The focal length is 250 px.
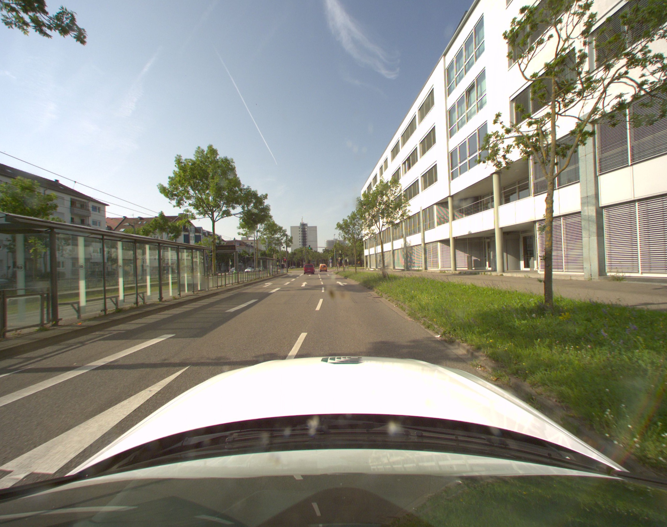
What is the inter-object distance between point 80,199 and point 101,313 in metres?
55.5

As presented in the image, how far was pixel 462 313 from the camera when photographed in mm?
6084

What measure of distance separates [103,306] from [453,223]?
22074 millimetres

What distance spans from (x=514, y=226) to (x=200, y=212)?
2168 centimetres

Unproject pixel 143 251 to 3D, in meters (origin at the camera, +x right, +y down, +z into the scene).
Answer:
(-31.17, -1.67, 39.90)

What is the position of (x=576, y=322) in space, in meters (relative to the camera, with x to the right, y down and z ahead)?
(4.22, 1.06, 4.43)

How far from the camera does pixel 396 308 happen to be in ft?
28.1

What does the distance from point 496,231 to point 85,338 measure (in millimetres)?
19019

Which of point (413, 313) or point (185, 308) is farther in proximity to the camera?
point (185, 308)

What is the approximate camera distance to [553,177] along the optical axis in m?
5.41

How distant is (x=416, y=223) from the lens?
29.3m

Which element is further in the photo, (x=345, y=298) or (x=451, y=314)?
(x=345, y=298)

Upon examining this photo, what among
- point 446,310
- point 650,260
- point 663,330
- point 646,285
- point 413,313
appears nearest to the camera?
point 663,330

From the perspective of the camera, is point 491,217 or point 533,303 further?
point 491,217

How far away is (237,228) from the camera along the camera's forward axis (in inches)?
1084

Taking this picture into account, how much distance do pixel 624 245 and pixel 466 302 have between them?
7695 mm

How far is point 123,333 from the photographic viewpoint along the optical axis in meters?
5.79

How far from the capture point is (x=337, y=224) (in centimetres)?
3030

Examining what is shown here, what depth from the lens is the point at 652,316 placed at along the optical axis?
4200 millimetres

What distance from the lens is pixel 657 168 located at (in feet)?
27.5

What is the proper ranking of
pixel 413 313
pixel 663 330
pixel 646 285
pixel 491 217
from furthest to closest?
pixel 491 217 → pixel 646 285 → pixel 413 313 → pixel 663 330

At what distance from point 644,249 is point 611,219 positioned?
5.33 feet

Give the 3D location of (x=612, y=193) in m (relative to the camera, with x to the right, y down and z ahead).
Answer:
(10.64, -2.64, 9.67)
